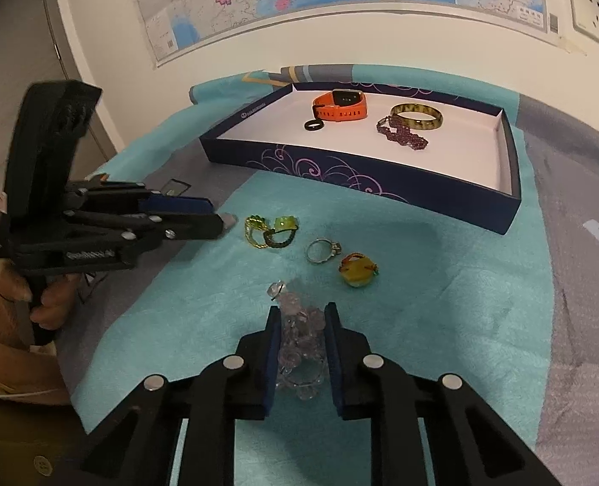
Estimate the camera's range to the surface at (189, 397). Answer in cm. 6.4 cm, roughly.
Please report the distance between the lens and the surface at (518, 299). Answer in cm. Close to 10.5 cm.
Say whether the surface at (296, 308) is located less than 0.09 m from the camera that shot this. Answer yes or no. no
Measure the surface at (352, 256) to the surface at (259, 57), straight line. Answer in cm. Just about 47.9 cm.
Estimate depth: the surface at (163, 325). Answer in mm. Close to 142 mm.
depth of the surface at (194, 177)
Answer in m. About 0.260 m from the camera.
